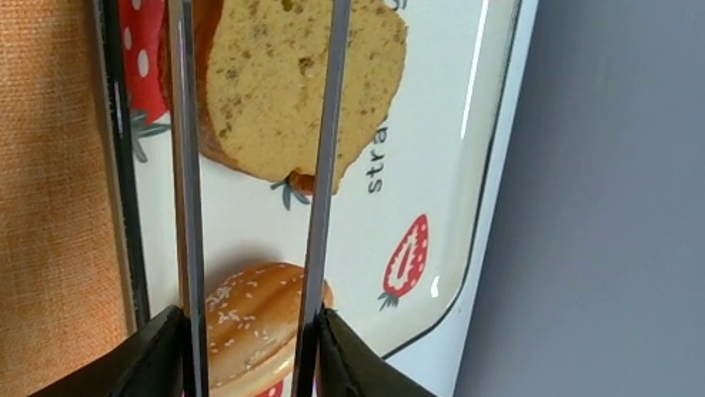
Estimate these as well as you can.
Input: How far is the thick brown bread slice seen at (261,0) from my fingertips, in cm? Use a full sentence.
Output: The thick brown bread slice seen at (261,0) lies roughly 12.0 centimetres from the fingertips.
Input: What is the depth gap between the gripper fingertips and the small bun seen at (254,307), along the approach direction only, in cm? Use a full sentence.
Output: The fingertips would draw level with the small bun seen at (254,307) after a forward move of 5.6 centimetres.
